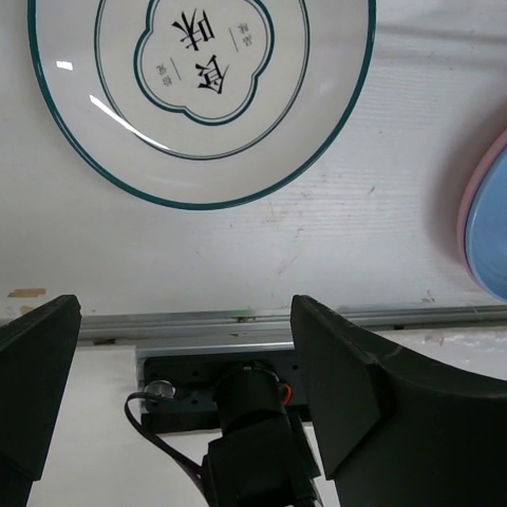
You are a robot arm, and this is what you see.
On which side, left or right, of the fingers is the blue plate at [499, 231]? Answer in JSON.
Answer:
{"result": "right"}
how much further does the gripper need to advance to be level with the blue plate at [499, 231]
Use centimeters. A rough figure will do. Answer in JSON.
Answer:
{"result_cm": 16}
